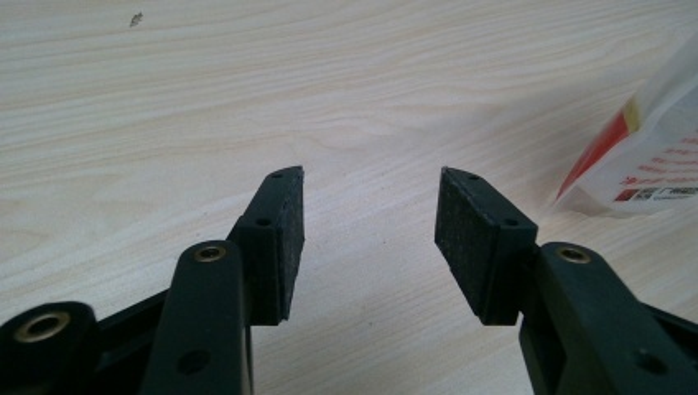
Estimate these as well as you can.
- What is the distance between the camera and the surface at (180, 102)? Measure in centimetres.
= 19.1
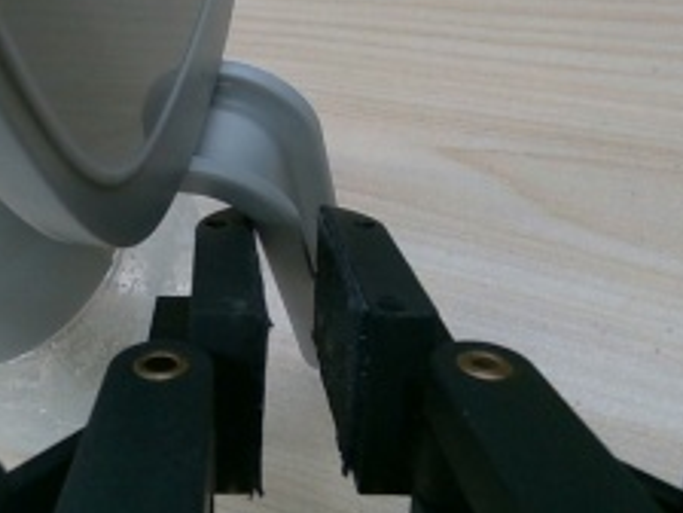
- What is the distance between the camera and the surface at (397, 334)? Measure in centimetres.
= 7.8
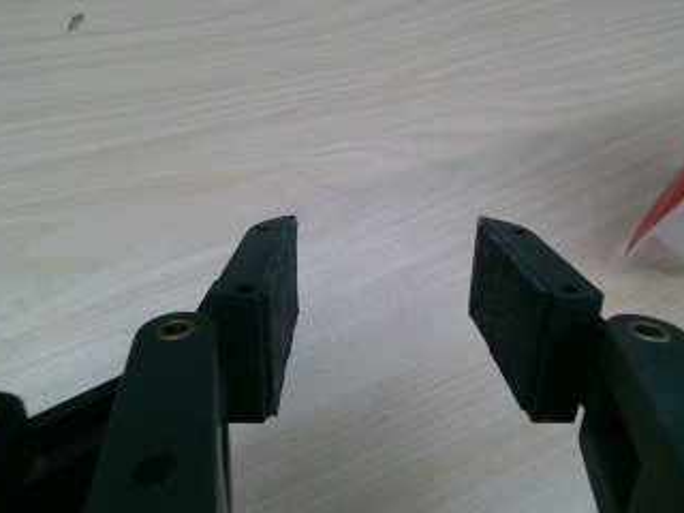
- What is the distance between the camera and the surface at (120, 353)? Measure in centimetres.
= 14.4
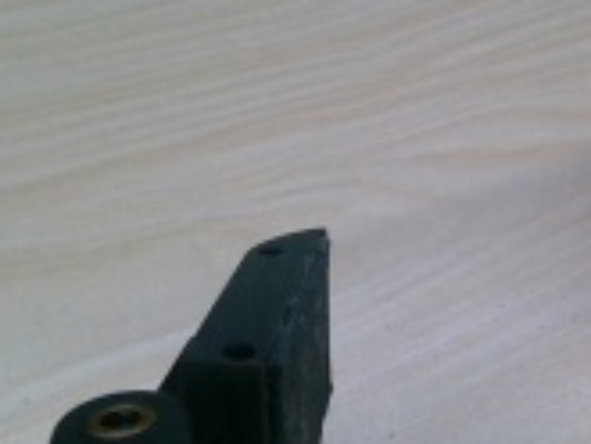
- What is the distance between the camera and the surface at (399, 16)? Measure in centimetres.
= 26.9
